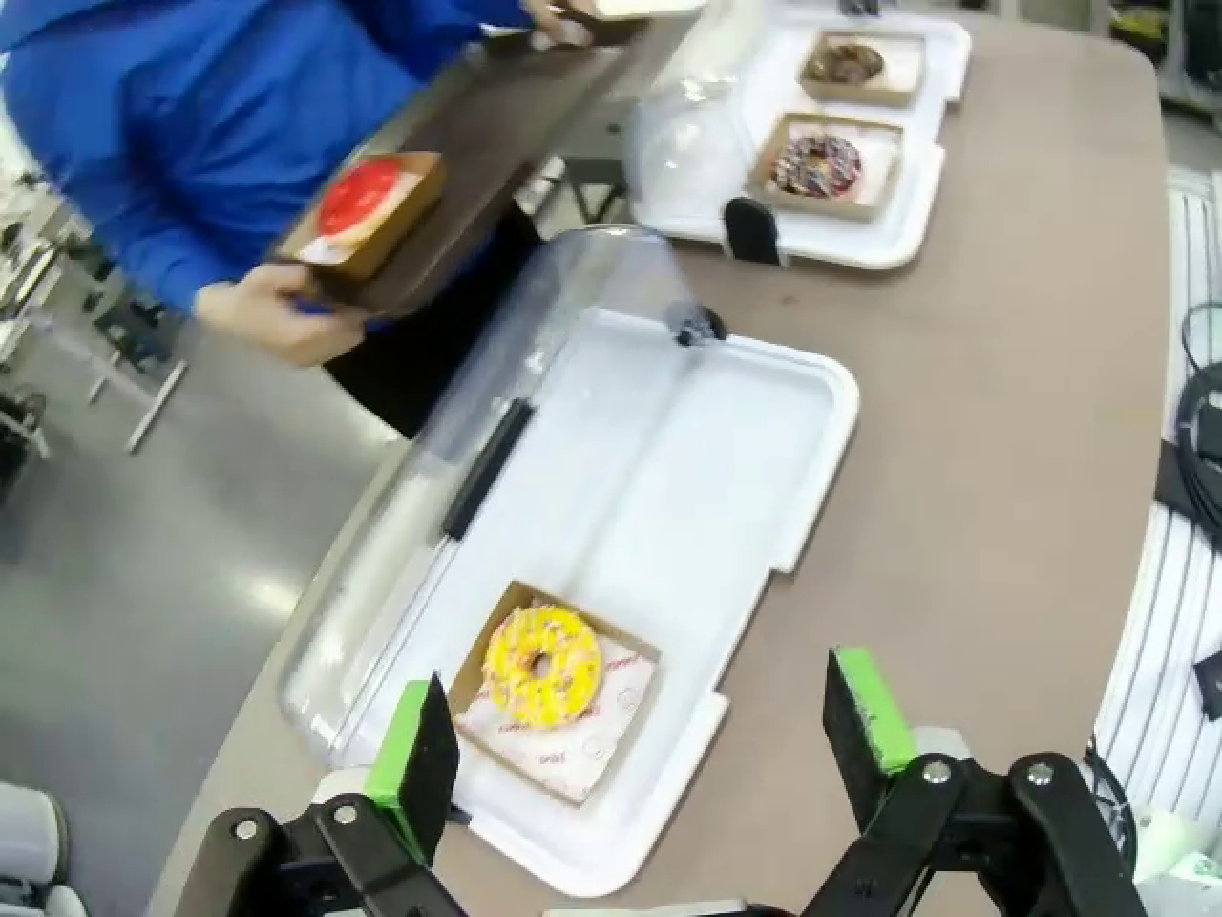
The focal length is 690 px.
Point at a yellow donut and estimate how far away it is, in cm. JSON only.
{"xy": [545, 658], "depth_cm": 51.9}
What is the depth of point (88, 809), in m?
1.799
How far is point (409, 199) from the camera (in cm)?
52.5
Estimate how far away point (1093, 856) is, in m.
0.066
